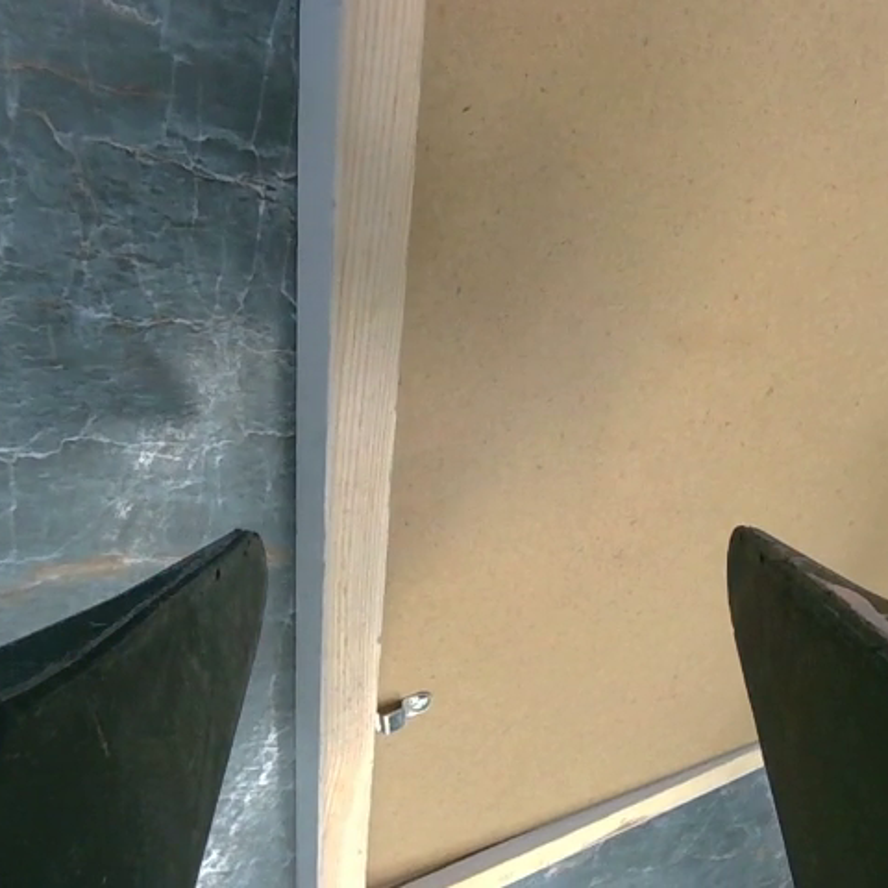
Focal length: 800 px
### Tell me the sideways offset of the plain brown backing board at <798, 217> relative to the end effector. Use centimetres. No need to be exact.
8 centimetres to the right

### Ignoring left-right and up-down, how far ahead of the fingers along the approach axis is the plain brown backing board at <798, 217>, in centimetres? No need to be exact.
10 centimetres

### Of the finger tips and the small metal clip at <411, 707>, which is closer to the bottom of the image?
the small metal clip at <411, 707>

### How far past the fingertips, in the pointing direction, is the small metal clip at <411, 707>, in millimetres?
7 millimetres

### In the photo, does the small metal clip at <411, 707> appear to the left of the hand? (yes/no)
yes

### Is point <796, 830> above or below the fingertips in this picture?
below

